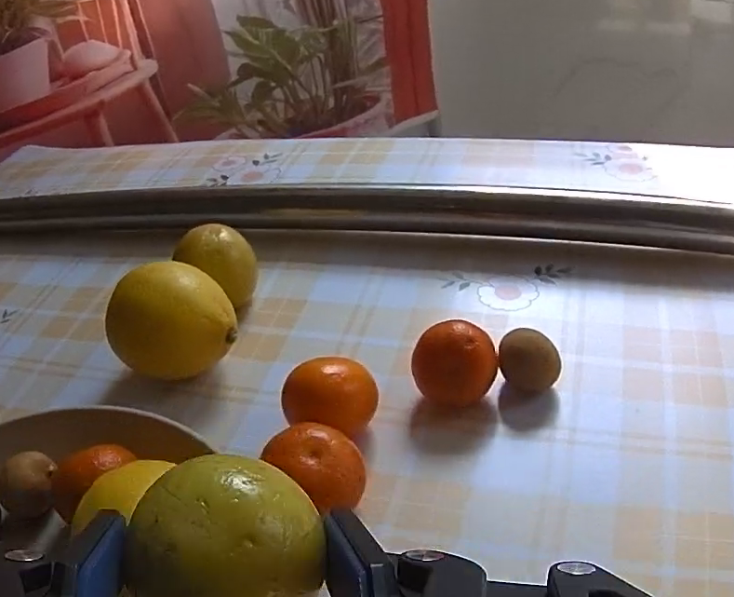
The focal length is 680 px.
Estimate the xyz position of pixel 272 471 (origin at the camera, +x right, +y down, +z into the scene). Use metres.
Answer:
(-0.018, 0.034, 0.132)

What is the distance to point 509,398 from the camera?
0.293m

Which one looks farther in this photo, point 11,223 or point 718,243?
point 11,223

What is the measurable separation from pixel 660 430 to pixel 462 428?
8.4 cm

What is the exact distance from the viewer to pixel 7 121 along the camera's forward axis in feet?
2.929

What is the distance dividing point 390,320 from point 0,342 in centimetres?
23.1

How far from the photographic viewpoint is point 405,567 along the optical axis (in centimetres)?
10.1

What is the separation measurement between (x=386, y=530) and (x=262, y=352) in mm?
124

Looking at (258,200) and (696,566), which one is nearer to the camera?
(696,566)

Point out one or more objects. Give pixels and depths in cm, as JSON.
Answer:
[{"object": "yellow-green citrus", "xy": [226, 556], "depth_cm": 11.5}]

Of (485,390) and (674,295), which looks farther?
(674,295)

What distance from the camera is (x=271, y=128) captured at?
1133 mm

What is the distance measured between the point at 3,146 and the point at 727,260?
94.0 centimetres

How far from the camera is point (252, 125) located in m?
1.113

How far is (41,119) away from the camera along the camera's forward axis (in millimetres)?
915

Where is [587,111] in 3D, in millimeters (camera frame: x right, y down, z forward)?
(479, -396, 1395)

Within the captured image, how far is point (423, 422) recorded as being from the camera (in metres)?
0.288

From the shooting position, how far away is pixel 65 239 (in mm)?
467
